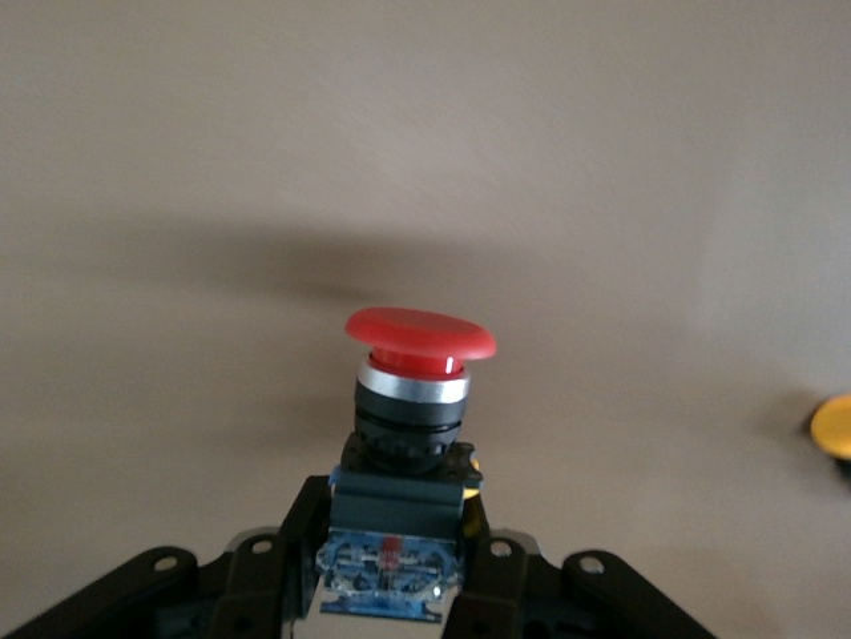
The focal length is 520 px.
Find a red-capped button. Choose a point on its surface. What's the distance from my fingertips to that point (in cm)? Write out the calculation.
Where the fingertips would meet: pixel (394, 509), depth ≈ 16.4 cm
Red-capped button: pixel (415, 342), depth ≈ 12.9 cm
Forward = object depth - fingertip depth = 12.9 - 16.4 = -3.5 cm
Right of the fingertips ≈ 0.7 cm
Down from the fingertips ≈ -5.4 cm
Straight-line distance = sqrt(forward^2 + right^2 + down^2) = sqrt((-3.5)^2 + 0.7^2 + (-5.4)^2) = 6.5 cm
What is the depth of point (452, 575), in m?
0.133
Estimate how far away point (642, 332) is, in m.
0.284
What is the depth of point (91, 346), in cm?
25.9
